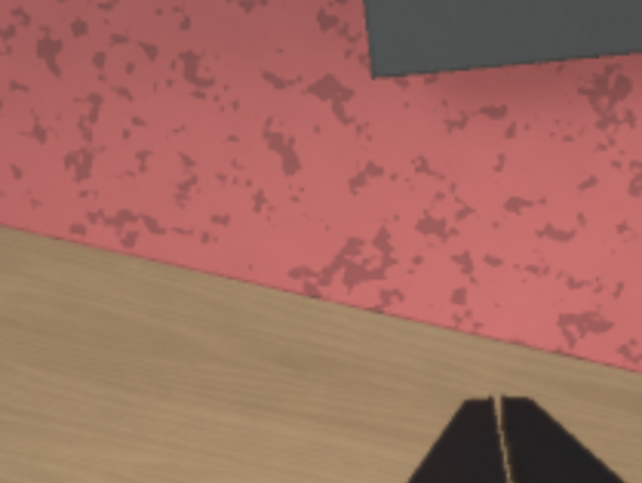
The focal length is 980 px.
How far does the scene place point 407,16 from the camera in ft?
0.513

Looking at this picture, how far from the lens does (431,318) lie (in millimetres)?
251

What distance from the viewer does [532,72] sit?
0.731ft

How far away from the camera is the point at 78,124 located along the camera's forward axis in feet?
0.783

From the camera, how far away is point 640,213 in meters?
0.234

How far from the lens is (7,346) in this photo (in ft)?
3.852

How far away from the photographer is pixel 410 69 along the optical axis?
16.0cm

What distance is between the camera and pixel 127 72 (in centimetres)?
23.2

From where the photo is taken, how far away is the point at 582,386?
3.704 feet
